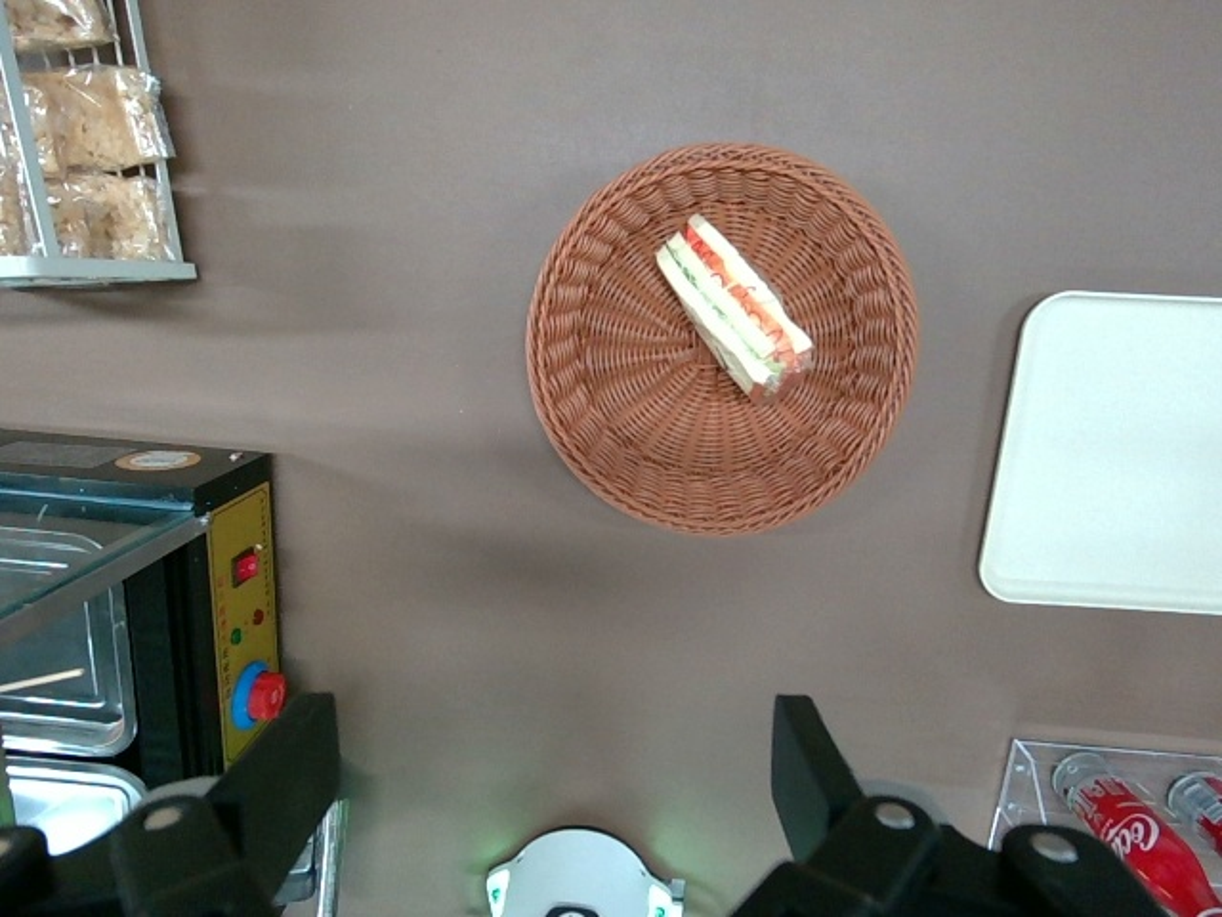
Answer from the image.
Any idea how wide the round reddish-brown wicker basket located at [611, 419] is? Roughly is fine. Roughly 29 cm
Which one's nearer, the cream tray located at [1110, 461] or the sandwich located at [737, 304]? The sandwich
What's the distance between the sandwich located at [737, 304] and the cream tray located at [1110, 461]? Roughly is fine. Roughly 36 cm
